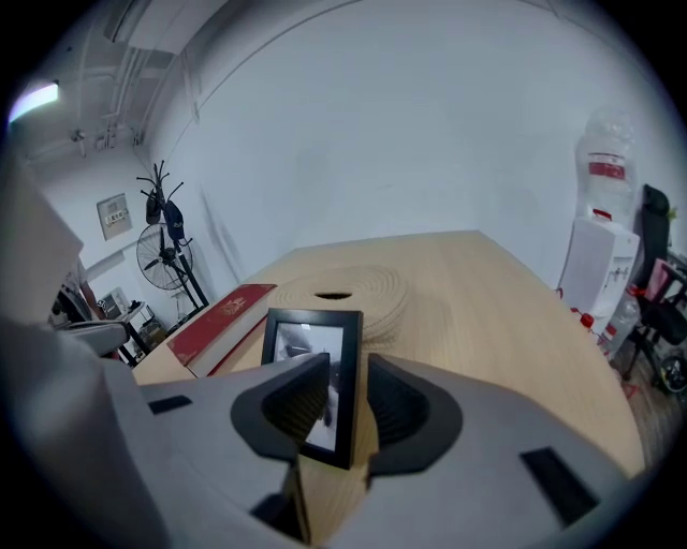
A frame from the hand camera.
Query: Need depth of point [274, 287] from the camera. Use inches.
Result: about 15 in
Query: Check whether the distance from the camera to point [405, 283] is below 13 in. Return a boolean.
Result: true
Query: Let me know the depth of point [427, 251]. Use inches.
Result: about 20 in
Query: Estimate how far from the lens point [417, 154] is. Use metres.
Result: about 0.55 m
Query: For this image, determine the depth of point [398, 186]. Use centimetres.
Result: about 64 cm
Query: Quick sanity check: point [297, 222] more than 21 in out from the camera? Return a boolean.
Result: true
